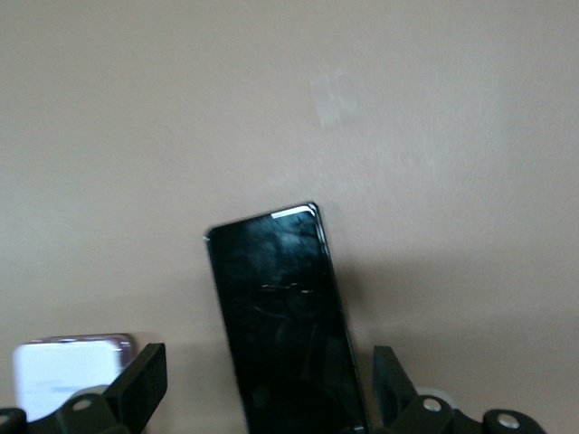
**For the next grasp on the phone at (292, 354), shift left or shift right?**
right

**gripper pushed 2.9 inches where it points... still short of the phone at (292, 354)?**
nope

